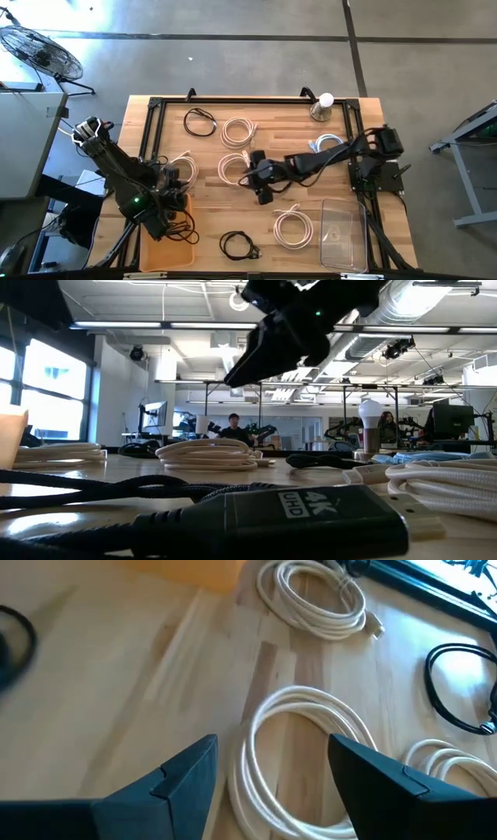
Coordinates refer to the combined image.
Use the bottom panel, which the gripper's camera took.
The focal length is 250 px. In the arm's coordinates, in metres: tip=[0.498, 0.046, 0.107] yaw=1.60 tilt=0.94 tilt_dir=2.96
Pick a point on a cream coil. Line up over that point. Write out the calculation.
Cream coil: at (306, 754)
Going straight down, the gripper lands at: (227, 793)
Gap right in the picture: about 0.073 m
Gap up in the picture: about 0.039 m
Picture right, in the arm's axes = (cos(yaw), sin(yaw)) = (cos(1.60), sin(1.60)) = (-0.029, 1.000)
Picture up, in the arm's axes = (-sin(yaw), cos(yaw)) = (-1.000, -0.029)
Move = gap right * picture right + gap up * picture up = 0.073 * (-0.029, 1.000) + 0.039 * (-1.000, -0.029) = (-0.041, 0.072) m
Target = tip + move = (0.498, 0.046) + (-0.041, 0.072) = (0.457, 0.118) m
Length of the move = sqrt((-0.041)^2 + 0.072^2) = 0.083 m
Already lined up (within 0.02 m)? 0.083 >= 0.02, so no
